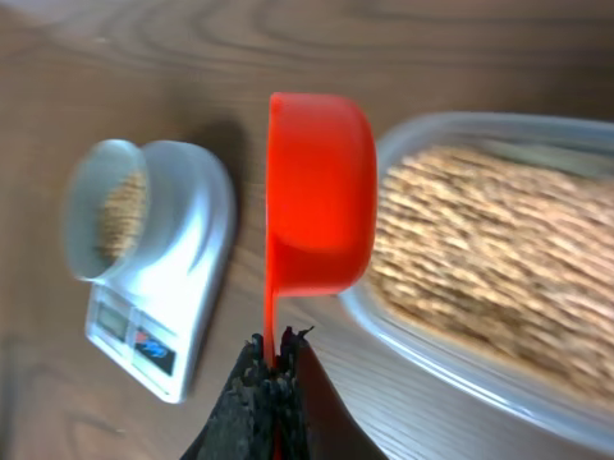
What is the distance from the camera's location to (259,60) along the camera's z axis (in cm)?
37.6

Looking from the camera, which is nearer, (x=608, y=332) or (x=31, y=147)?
(x=608, y=332)

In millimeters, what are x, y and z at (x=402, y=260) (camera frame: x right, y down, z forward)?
(48, 15, 220)

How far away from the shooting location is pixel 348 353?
11.30 inches

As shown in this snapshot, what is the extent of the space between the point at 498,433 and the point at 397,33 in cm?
26.7

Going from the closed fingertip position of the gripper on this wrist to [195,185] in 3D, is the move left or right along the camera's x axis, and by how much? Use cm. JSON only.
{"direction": "left", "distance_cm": 8.3}

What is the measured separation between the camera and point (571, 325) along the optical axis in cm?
18.6

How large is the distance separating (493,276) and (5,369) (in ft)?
2.061

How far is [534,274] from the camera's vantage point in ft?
0.646

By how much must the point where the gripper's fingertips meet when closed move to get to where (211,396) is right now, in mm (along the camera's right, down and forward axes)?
(-70, 105, 246)

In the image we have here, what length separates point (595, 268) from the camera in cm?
18.7

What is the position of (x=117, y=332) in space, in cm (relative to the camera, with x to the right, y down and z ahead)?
(-18.8, 10.2, 39.4)

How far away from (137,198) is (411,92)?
9.45 inches

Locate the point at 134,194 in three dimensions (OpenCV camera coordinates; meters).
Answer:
(-0.155, -0.032, 0.359)

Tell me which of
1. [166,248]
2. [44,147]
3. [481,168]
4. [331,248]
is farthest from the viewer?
[44,147]

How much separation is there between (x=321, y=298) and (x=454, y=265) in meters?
0.117

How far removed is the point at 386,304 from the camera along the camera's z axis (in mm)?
218

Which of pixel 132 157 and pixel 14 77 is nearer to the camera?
pixel 132 157

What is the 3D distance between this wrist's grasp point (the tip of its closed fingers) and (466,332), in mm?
137

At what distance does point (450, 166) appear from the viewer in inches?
8.53

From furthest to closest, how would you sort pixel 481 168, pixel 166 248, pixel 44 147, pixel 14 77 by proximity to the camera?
1. pixel 14 77
2. pixel 44 147
3. pixel 166 248
4. pixel 481 168

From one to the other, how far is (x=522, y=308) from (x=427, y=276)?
0.042m

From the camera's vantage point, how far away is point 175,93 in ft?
1.423

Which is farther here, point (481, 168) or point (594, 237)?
point (481, 168)

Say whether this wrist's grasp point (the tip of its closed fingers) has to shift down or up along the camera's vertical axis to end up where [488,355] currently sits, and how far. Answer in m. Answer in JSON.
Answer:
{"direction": "down", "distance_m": 0.022}

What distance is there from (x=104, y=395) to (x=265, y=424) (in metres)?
0.430

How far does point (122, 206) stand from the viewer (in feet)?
1.194
